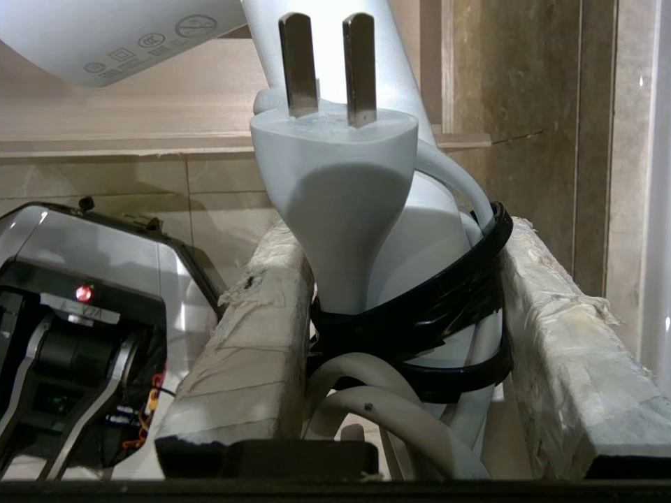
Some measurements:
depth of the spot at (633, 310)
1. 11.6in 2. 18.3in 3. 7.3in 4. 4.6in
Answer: 2
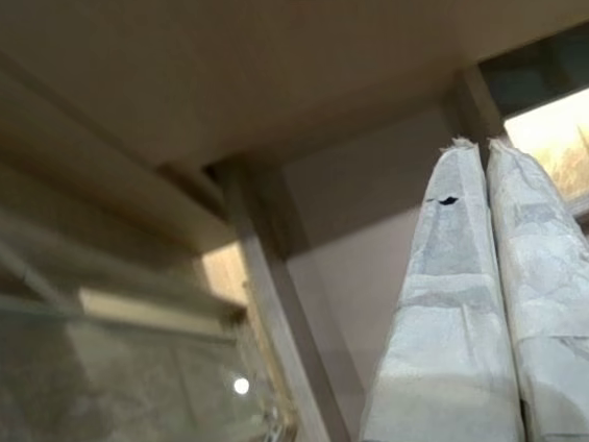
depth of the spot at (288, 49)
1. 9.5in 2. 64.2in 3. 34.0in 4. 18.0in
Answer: 4
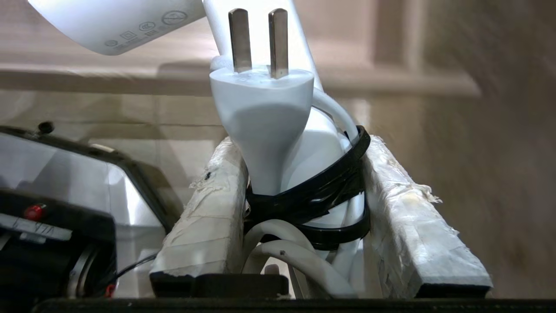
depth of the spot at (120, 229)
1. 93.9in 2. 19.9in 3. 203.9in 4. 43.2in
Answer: 2
